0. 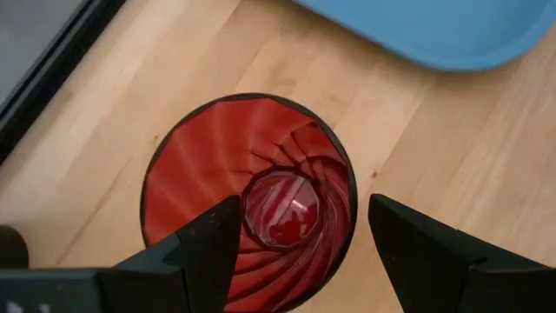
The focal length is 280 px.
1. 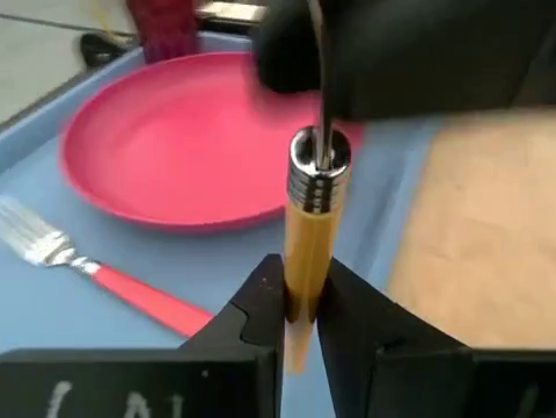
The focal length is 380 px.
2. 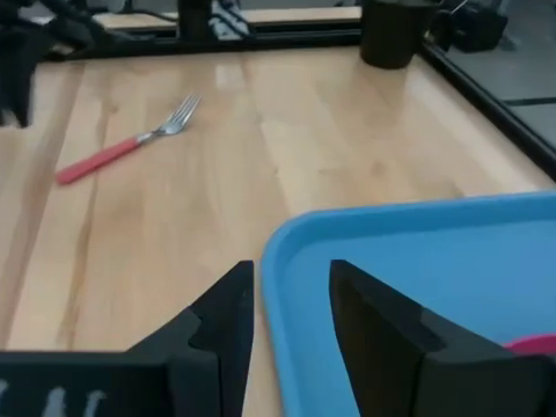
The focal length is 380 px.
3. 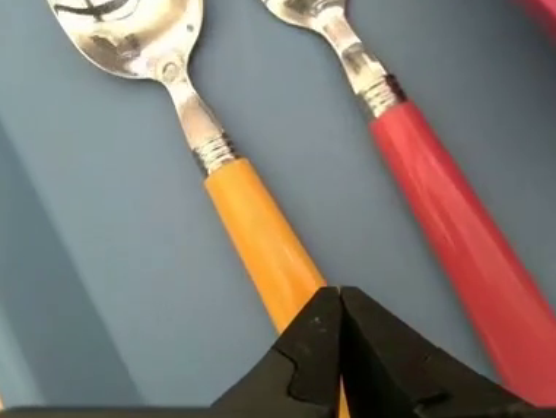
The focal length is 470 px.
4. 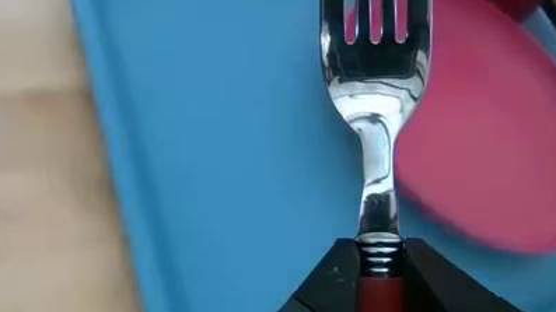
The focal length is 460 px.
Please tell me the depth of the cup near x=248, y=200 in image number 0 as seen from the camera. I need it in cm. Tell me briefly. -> Looks like 12.1 cm.
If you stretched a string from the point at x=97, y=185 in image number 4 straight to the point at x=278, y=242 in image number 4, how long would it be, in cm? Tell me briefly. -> 10.3 cm
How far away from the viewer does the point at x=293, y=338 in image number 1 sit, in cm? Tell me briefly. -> Around 10.0 cm.
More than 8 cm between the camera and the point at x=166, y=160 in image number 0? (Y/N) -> Y
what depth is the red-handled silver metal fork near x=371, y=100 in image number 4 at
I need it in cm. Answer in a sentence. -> The red-handled silver metal fork near x=371, y=100 in image number 4 sits about 11.3 cm away.
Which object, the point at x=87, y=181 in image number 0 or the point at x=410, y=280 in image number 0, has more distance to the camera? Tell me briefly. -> the point at x=87, y=181 in image number 0
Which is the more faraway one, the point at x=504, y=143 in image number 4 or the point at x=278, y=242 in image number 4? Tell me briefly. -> the point at x=504, y=143 in image number 4
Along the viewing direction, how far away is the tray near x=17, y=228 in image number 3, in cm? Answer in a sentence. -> I'd estimate 12.9 cm.
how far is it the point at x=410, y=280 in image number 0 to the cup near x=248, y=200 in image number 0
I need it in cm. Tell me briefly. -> Roughly 6.8 cm in a straight line.
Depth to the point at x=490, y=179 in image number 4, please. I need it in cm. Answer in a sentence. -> It's 34.4 cm away.
